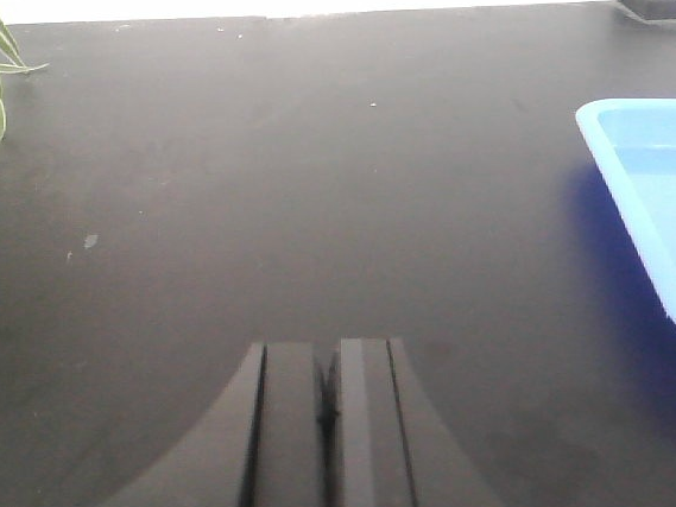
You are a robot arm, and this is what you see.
How far away does pixel (415, 498) sit from the point where this was shot (centimeters)? Just the number.
7.4
How far away does pixel (431, 372) sit from the point where this was shot (centimeters)? Just the number.
28.1
Camera-to-pixel (89, 448) range (centimeters)? Just the number.
25.5
Please compute the straight-line distance between pixel (89, 448) and pixel (643, 217). I need it in centimeters. Just the number.
29.6
camera distance: pixel (74, 437) less than pixel (351, 46)? Write 1 for yes and 0 for no.
1
need distance pixel (431, 372) to pixel (351, 46)
I need it in centimeters. Just the number.
46.6
Tell me the distance from the viewpoint to pixel (643, 217). I need it in centimeters. Just the number.
32.0
